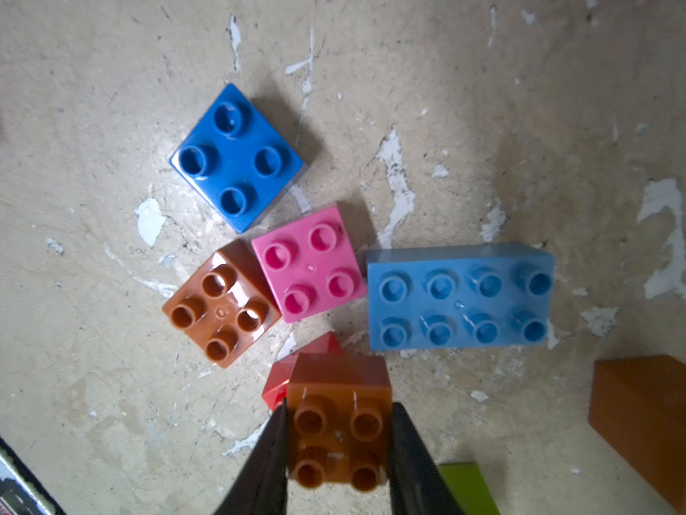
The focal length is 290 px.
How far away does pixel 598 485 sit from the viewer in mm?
148

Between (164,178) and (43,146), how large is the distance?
0.047 m

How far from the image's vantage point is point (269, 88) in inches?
4.09

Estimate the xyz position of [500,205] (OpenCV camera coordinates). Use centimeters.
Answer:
(6.1, -1.9, 11.5)

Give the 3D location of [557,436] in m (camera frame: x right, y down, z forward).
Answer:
(0.102, 0.079, 0.141)

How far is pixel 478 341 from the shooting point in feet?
0.333

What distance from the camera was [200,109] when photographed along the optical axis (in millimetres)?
105

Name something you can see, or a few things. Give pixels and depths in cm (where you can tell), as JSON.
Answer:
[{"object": "orange-brown brick", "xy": [337, 388], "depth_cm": 8.7}, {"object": "red brick", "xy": [276, 386]}, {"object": "tabletop", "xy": [59, 289], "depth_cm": 12.1}]

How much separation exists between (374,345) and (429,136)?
7.5 cm

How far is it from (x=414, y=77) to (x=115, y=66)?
0.108 m

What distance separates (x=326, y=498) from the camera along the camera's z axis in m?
0.149

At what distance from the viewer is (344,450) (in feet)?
0.289

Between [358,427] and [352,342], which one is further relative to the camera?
[352,342]

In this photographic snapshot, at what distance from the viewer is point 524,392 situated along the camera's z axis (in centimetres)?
13.5

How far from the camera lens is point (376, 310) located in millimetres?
103

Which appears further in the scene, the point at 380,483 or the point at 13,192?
the point at 13,192

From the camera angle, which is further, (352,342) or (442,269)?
(352,342)

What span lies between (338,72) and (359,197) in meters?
0.041
